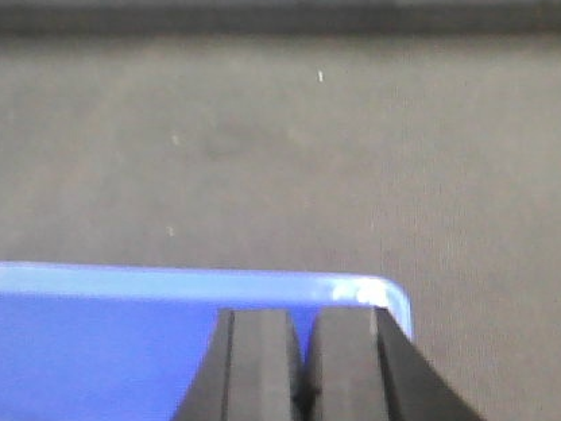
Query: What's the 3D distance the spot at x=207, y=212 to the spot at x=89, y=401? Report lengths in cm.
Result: Looks like 22.1cm.
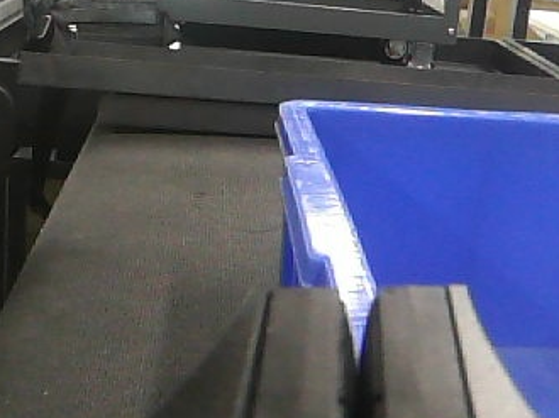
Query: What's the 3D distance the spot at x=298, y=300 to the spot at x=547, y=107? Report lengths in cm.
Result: Looks like 101.5cm.
